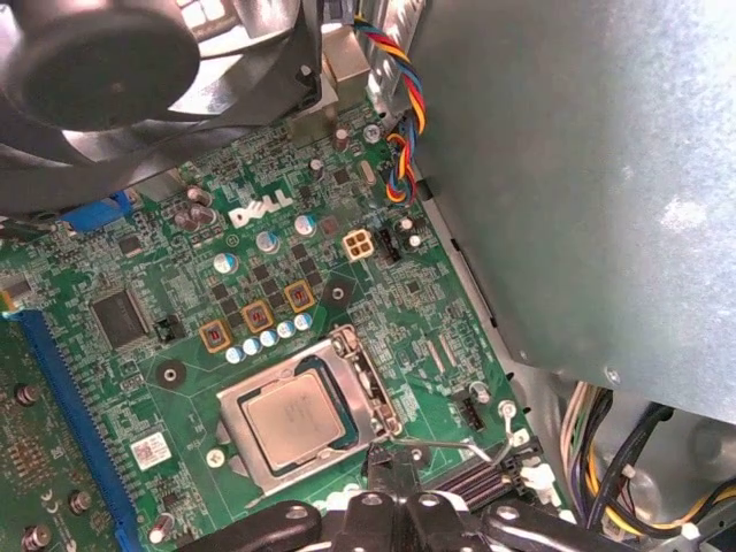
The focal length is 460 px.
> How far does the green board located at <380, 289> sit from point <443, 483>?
0.086 metres
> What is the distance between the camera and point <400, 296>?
0.197 metres
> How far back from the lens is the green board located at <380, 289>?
0.196 metres
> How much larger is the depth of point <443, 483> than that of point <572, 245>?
0.068 metres
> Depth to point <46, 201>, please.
0.124 metres
